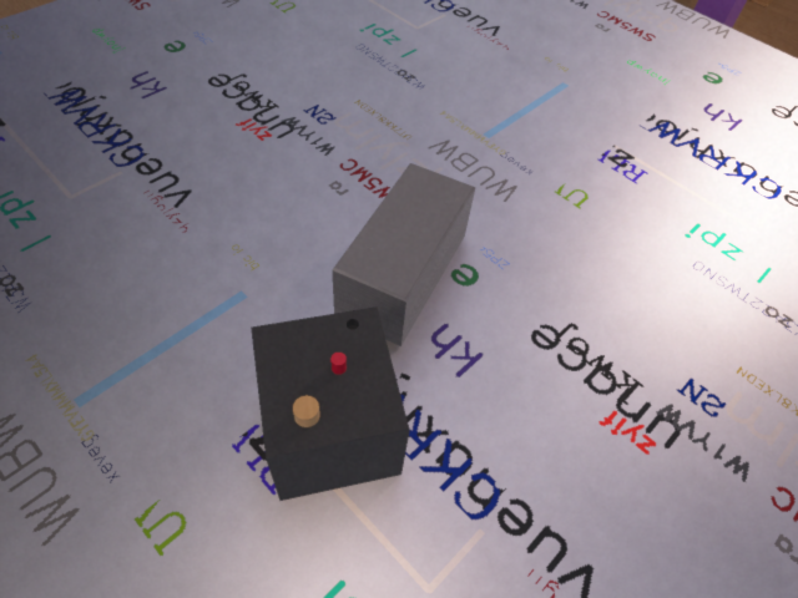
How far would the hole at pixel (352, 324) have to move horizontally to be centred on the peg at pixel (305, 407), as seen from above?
51 mm

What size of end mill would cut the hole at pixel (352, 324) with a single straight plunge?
6 mm

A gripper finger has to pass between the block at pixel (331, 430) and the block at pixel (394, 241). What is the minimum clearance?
17 mm

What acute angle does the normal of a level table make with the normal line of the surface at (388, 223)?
0°

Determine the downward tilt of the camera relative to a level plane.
54°

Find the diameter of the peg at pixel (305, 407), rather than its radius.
11 mm

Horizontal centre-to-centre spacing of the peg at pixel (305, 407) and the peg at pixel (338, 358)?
27 mm

